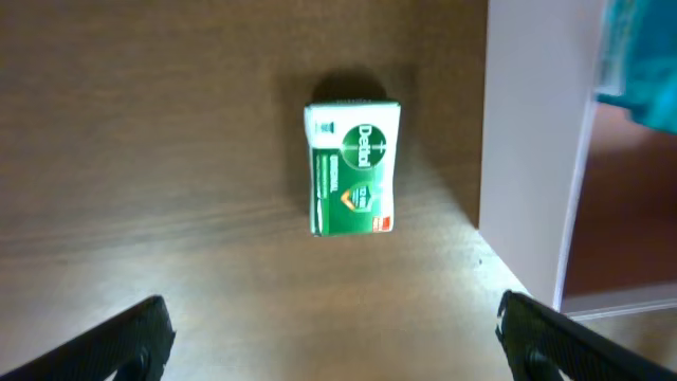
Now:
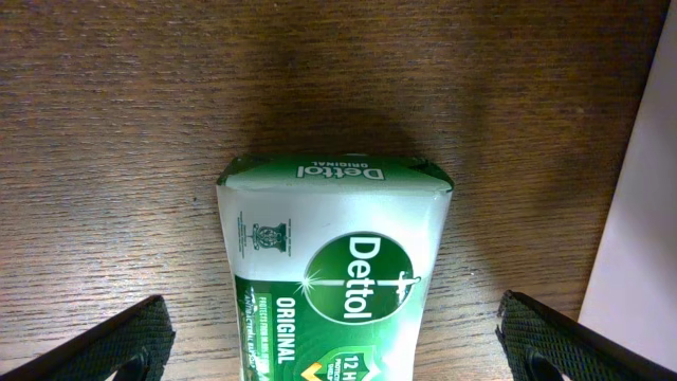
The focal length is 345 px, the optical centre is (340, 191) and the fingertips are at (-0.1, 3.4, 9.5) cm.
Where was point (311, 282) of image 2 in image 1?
[344, 148]
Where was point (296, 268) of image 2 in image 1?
[338, 141]
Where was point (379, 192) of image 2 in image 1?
[370, 106]
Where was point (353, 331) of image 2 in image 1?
[363, 174]
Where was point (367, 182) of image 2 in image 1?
[365, 103]
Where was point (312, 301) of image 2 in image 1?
[345, 157]
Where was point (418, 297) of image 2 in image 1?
[390, 155]
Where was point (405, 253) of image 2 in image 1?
[382, 132]
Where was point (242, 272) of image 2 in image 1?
[315, 145]
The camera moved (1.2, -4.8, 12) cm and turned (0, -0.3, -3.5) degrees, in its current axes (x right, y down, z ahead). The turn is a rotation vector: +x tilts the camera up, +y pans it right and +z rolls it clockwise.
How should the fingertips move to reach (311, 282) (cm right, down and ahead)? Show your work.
Same point in image 1: (344, 148)
Lens distortion: small
Corrected for the turn = (344, 148) rotated by (0, 0.3, 3.5) degrees = (348, 148)
Parallax in y = 148 − 282 = -134 px
Pixels from centre = 148 − 191 = -43 px
Depth = (focal length × move down − pixels from centre × move ahead) / parallax = (345 × (-4.8) − (-43) × 12) / (-134) = (-1656 − (-516)) / (-134) = -1140 / (-134) = 8.5 cm
Right of the camera = (x − centre x) × depth / focal length = (311 − 340) × 8.5 / 345 = -0.7 cm
Down from the camera = (y − centre y) × depth / focal length = (282 − 191) × 8.5 / 345 = 2.2 cm
From the fingertips = (right, down, depth) − fingertips = (-0.7, 2.2, 8.5) − (-0.1, 3.4, 9.5) = (-0.6, -1.2, -1.0) cm
Is that point where the fingertips would close? maybe
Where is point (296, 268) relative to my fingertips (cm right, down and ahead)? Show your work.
Same point in image 1: (338, 141)
Lens distortion: small
Corrected for the turn = (338, 141) rotated by (0, 0.3, 3.5) degrees = (343, 141)
Parallax in y = 141 − 268 = -127 px
Pixels from centre = 141 − 191 = -50 px
Depth = (focal length × move down − pixels from centre × move ahead) / parallax = (345 × (-4.8) − (-50) × 12) / (-127) = (-1656 − (-600)) / (-127) = -1056 / (-127) = 8.3 cm
Right of the camera = (x − centre x) × depth / focal length = (296 − 340) × 8.3 / 345 = -1.1 cm
Down from the camera = (y − centre y) × depth / focal length = (268 − 191) × 8.3 / 345 = 1.9 cm
From the fingertips = (right, down, depth) − fingertips = (-1.1, 1.9, 8.3) − (-0.1, 3.4, 9.5) = (-1.0, -1.5, -1.2) cm
Is that point where the fingertips would close? no
